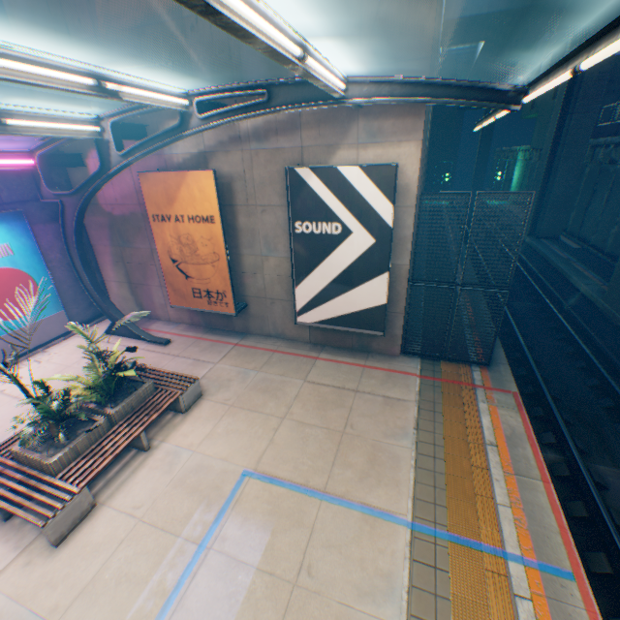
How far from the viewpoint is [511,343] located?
12266 millimetres

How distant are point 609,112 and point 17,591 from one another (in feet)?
120

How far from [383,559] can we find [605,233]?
2249 cm

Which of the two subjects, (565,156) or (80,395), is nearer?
(80,395)

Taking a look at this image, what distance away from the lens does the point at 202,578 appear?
472 centimetres

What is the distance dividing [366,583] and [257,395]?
4.75 meters

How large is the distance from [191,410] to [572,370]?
41.2ft

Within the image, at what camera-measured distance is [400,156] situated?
7.48 meters

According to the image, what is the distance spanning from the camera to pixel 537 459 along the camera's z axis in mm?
6383

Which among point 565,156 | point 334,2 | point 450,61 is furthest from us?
point 450,61

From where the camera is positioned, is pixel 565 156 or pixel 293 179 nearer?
pixel 293 179

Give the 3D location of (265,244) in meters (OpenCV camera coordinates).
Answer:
(-1.38, -2.05, 9.70)

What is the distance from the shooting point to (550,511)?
5.45m

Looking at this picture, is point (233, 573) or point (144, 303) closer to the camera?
point (233, 573)

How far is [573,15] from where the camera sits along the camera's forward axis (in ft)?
59.0

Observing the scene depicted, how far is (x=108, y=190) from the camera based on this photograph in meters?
10.8

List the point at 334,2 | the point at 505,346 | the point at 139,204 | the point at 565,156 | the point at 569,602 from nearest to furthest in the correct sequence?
1. the point at 569,602
2. the point at 334,2
3. the point at 139,204
4. the point at 505,346
5. the point at 565,156

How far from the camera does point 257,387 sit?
8719 mm

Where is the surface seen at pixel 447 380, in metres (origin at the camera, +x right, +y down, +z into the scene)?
(3.85, 1.97, 8.71)

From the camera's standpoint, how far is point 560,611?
14.0ft

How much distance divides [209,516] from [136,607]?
1.43m

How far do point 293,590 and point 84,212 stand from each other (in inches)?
441

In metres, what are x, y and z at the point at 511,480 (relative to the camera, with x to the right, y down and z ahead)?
(3.88, 3.30, 5.99)
